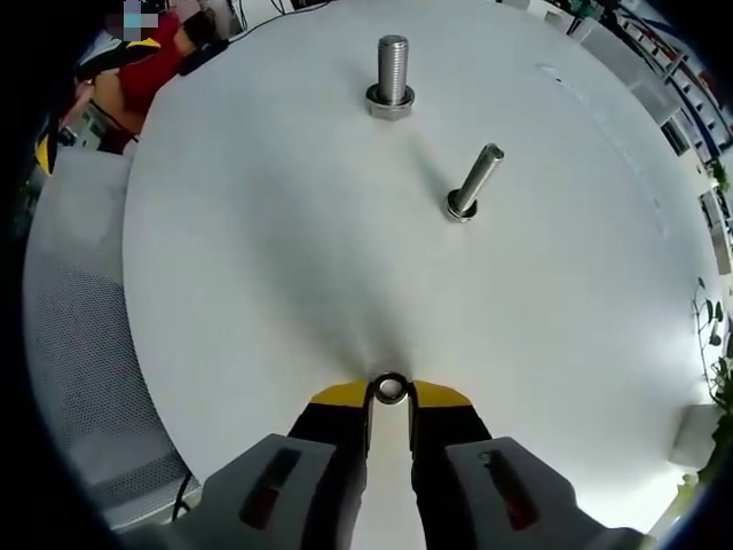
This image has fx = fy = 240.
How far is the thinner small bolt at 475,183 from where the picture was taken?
104 mm.
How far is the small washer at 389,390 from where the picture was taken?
124 mm.
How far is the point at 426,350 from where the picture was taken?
128 mm.
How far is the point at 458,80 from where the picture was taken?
172 mm.
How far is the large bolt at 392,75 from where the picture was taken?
118 mm.
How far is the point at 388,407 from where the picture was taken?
122 mm.
